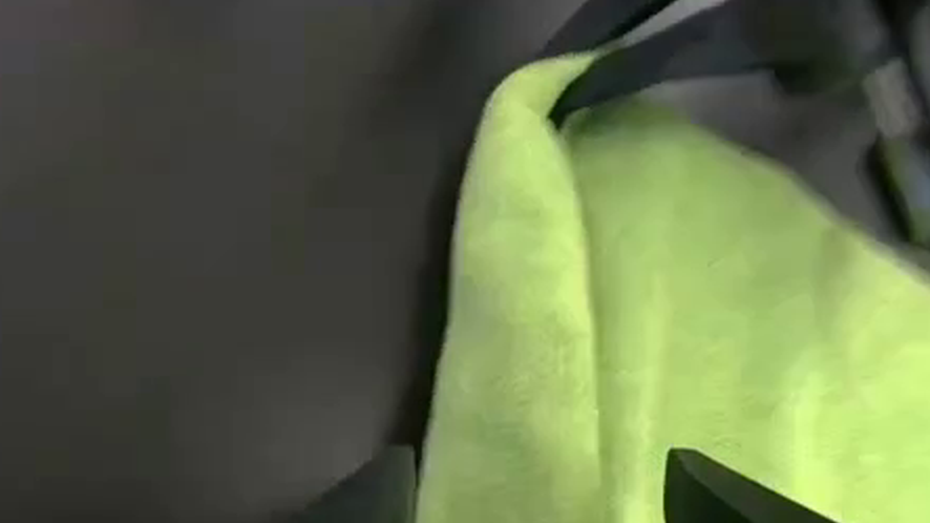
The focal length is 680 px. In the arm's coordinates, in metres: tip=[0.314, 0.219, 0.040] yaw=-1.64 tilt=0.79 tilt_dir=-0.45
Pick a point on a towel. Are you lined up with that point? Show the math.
Towel: pixel (685, 316)
Where the gripper would land if lowered vertically: (469, 499)
Error right in the picture: about 0.074 m
Error up in the picture: about 0.059 m
Picture right, in the arm's axes = (cos(yaw), sin(yaw)) = (cos(-1.64), sin(-1.64)) = (-0.069, -0.998)
Picture up, in the arm's axes = (-sin(yaw), cos(yaw)) = (0.998, -0.069)
Move = error right * picture right + error up * picture up = 0.074 * (-0.069, -0.998) + 0.059 * (0.998, -0.069) = (0.054, -0.078) m
New position = tip + move = (0.314, 0.219) + (0.054, -0.078) = (0.368, 0.141) m
Distance to move = sqrt(0.054^2 + (-0.078)^2) = 0.095 m
Lined up (within 0.02 m)? 0.095 >= 0.02, so no
